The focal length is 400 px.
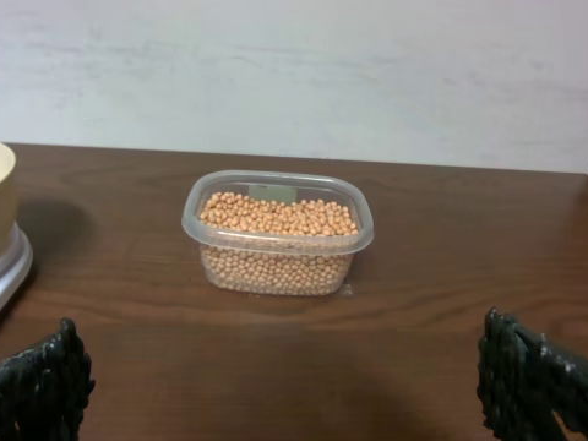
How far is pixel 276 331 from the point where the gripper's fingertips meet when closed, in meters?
0.225

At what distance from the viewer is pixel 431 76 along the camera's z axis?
570 mm

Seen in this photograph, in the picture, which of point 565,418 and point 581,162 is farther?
point 581,162

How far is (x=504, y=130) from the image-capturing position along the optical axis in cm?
62.3

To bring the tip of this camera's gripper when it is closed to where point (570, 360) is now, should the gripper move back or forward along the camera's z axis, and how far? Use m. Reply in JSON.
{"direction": "back", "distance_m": 0.025}

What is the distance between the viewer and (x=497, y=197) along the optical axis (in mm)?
553

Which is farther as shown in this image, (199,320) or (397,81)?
(397,81)

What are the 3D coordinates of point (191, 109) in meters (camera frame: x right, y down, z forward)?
(-0.148, -0.160, 0.565)

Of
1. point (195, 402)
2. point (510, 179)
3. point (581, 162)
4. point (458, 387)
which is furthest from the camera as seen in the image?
point (581, 162)

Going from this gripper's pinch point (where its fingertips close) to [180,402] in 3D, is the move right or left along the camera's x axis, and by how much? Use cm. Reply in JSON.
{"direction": "left", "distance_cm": 6.9}

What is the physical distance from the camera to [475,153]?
64.0cm

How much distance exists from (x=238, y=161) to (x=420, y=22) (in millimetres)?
310

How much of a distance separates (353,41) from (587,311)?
1.339 ft

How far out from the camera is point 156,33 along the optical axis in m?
0.508

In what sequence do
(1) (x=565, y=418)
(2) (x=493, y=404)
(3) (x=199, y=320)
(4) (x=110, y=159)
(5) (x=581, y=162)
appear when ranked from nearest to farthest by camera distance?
(1) (x=565, y=418)
(2) (x=493, y=404)
(3) (x=199, y=320)
(4) (x=110, y=159)
(5) (x=581, y=162)

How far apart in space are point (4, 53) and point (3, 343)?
420mm

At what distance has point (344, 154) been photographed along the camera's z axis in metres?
0.623

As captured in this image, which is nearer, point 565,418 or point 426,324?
point 565,418

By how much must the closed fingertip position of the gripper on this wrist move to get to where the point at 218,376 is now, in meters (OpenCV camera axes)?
(-0.048, 0.074, 0.180)

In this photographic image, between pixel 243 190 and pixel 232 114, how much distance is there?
22.9cm

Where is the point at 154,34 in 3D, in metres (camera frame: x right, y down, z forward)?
(-0.182, -0.243, 0.509)

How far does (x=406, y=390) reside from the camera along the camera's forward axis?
279 mm

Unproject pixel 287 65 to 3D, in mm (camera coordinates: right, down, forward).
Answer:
(-10, -213, 545)

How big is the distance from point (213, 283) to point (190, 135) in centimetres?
31.2

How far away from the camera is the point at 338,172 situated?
584 millimetres

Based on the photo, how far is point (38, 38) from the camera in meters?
0.498

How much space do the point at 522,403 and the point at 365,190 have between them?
0.474 m
